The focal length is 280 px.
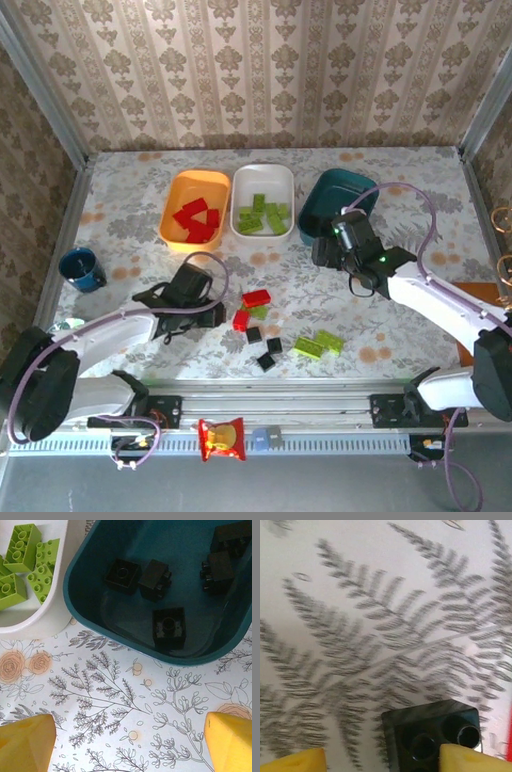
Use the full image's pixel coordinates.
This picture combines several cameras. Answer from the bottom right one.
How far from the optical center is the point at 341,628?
4.15 inches

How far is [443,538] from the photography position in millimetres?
116

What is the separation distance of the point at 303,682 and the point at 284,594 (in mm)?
34

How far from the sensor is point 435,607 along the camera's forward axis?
0.376ft

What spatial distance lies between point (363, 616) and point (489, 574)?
58 millimetres

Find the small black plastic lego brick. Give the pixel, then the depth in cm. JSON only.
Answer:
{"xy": [427, 737], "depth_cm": 9.4}

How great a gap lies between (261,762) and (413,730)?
5.8 centimetres

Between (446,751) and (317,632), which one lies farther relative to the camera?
(317,632)

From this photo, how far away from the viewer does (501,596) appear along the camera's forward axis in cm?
12.2

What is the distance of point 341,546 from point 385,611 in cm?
3.0

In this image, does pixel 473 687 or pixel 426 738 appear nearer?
pixel 426 738

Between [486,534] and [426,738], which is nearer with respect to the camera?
[426,738]

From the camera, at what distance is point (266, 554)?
99 mm

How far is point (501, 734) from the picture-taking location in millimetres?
121

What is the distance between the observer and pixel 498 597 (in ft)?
0.399

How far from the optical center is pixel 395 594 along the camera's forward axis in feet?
0.363

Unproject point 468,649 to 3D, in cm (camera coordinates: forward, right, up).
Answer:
(11.8, 3.5, -0.1)

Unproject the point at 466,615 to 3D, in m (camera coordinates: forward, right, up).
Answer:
(0.118, 0.034, 0.013)

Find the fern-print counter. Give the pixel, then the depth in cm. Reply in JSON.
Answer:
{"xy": [325, 631], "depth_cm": 10.4}
